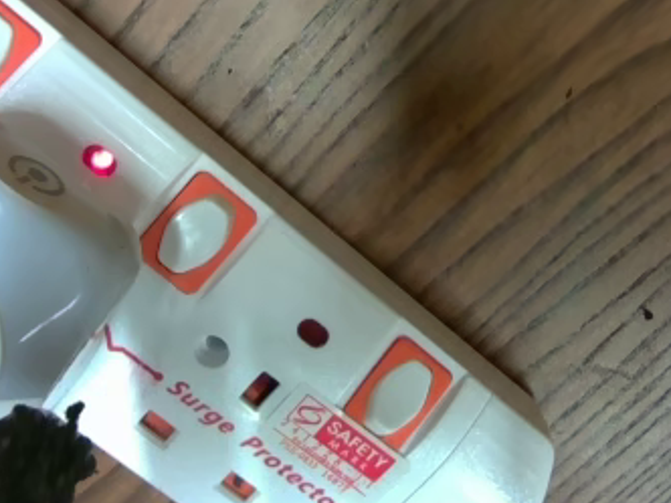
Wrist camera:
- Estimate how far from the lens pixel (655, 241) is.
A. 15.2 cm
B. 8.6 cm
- A
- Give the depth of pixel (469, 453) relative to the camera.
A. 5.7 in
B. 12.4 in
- A
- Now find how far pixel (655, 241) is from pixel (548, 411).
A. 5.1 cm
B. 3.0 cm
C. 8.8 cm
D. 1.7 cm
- A
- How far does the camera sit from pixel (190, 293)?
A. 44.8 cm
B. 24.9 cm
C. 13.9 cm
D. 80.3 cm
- C
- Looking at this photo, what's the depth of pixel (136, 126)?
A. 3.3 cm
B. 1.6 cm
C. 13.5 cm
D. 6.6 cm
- C
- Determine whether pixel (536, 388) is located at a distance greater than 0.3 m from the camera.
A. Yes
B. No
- B
